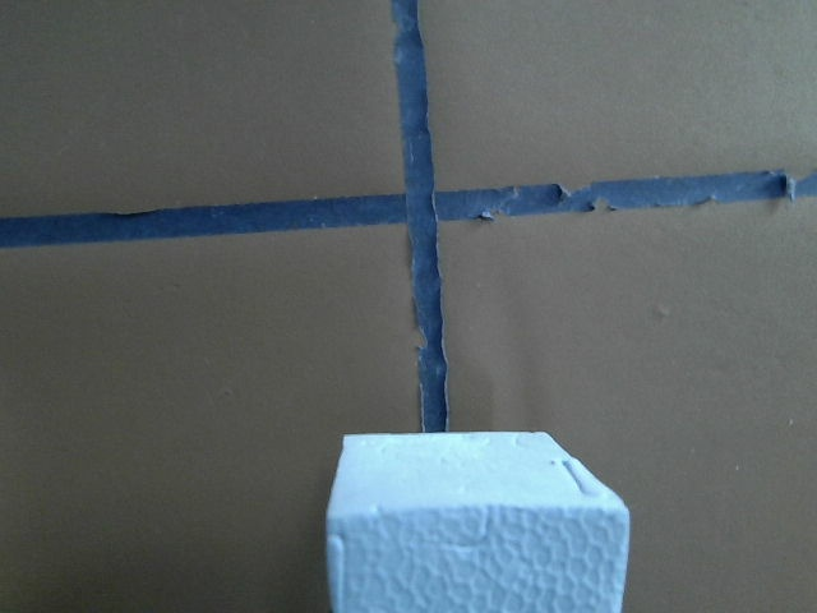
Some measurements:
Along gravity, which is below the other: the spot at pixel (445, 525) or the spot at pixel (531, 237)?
the spot at pixel (531, 237)
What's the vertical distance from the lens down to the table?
199 millimetres
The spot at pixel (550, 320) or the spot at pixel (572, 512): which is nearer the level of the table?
the spot at pixel (550, 320)
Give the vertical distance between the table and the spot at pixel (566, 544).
77 millimetres
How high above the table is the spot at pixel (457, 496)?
72 millimetres
